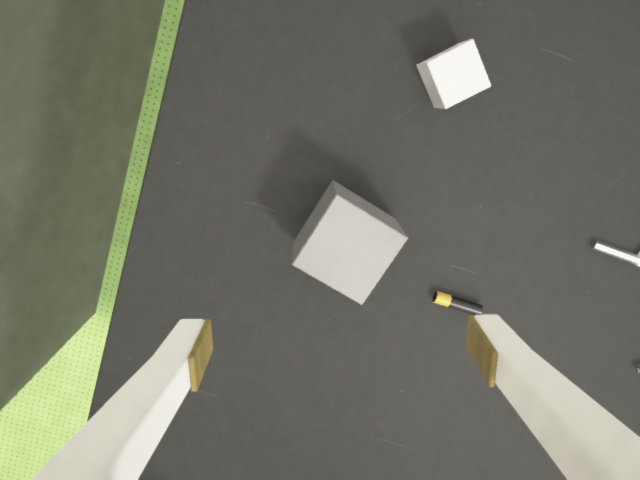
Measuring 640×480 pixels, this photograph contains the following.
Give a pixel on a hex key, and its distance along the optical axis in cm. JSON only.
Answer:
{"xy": [616, 252], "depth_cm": 43.3}

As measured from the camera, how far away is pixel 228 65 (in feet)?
1.278

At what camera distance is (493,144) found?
412 millimetres

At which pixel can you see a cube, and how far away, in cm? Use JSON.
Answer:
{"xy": [347, 243], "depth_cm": 36.7}

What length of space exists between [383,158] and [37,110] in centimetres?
49.4

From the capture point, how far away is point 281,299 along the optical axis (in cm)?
44.5

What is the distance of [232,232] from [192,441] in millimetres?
215

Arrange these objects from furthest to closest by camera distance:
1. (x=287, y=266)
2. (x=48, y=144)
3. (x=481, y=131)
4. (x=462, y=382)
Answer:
1. (x=48, y=144)
2. (x=462, y=382)
3. (x=287, y=266)
4. (x=481, y=131)

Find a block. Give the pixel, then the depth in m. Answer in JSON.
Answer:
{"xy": [454, 74], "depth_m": 0.361}

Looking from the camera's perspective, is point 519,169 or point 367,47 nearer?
point 367,47

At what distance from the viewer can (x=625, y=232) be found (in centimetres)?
43.6

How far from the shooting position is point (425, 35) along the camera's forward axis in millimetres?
387

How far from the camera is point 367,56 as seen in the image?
0.390m

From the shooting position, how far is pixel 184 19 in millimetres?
380

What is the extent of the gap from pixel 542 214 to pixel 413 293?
12.9 cm

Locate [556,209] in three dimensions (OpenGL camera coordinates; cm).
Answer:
(20.2, 2.6, -42.8)

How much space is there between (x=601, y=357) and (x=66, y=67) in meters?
0.742

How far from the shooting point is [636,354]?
18.48 inches

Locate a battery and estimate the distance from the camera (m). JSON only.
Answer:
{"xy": [457, 303], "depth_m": 0.439}

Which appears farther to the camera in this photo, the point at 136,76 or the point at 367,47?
the point at 136,76

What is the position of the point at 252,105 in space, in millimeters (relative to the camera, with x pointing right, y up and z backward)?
(-54, 107, -398)
